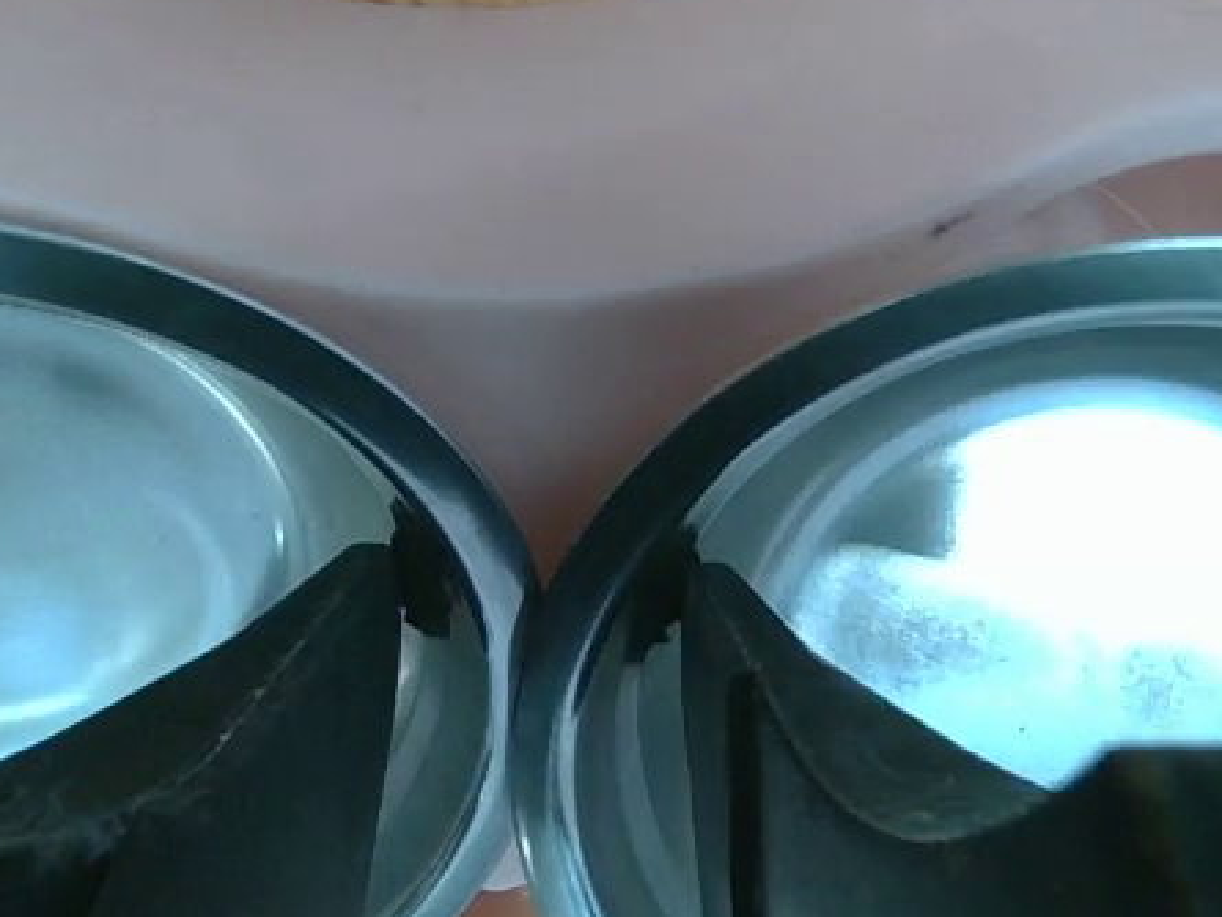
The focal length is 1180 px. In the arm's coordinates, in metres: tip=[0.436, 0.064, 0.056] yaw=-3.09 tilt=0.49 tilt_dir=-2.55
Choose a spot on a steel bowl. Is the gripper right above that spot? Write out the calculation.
Steel bowl: pixel (1179, 490)
Spot straight below the gripper: (534, 578)
Error right in the image ≈ 0.081 m
Error up in the image ≈ 0.004 m
Image right, in the arm's axes = (cos(yaw), sin(yaw)) = (cos(-3.09), sin(-3.09)) = (-0.999, -0.052)
Image up, in the arm's axes = (-sin(yaw), cos(yaw)) = (0.052, -0.999)
Move = error right × image right + error up × image up = 0.081 × (-0.999, -0.052) + 0.004 × (0.052, -0.999) = (-0.081, -0.008) m
New position = tip + move = (0.436, 0.064) + (-0.081, -0.008) = (0.355, 0.056) m
Distance to move = √((-0.081)² + (-0.008)²) = 0.081 m
Lined up (within 0.02 m)? 0.081 ≥ 0.02, so no
